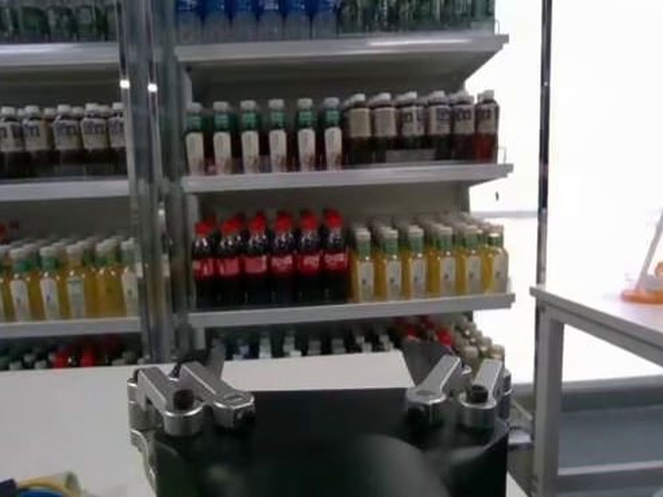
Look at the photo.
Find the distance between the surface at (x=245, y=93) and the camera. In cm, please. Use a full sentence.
From where the picture was taken, the surface at (x=245, y=93) is about 143.7 centimeters away.
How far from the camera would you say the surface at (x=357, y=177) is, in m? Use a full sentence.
From where the picture was taken, the surface at (x=357, y=177) is about 1.178 meters away.
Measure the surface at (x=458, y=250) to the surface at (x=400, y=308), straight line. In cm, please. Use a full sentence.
The direct distance between the surface at (x=458, y=250) and the surface at (x=400, y=308) works out to 22.6 centimeters.
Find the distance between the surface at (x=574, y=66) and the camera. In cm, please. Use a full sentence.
In this image, the depth of the surface at (x=574, y=66) is roughly 170.7 centimeters.
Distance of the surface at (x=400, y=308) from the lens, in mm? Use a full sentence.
The depth of the surface at (x=400, y=308) is 1205 millimeters.
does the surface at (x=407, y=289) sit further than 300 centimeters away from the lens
No.
